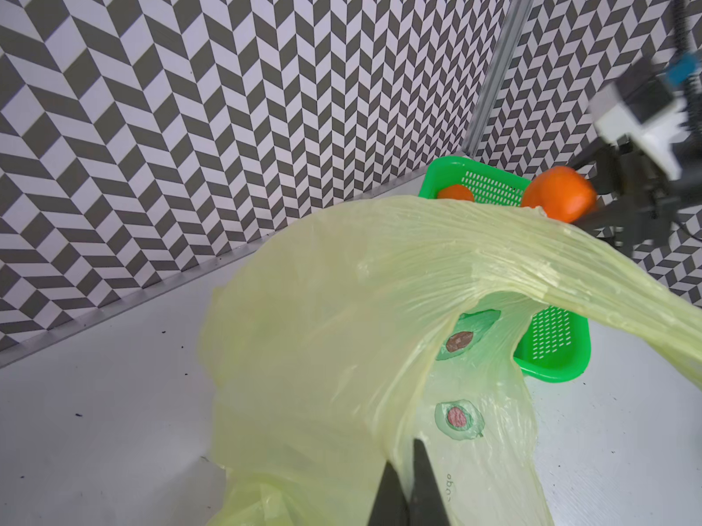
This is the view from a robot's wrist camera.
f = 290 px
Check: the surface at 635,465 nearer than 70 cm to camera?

yes

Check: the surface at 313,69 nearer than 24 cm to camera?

no

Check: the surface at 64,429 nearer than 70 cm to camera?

yes

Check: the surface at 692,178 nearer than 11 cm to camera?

no

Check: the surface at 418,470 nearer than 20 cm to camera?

yes

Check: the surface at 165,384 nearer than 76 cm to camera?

yes

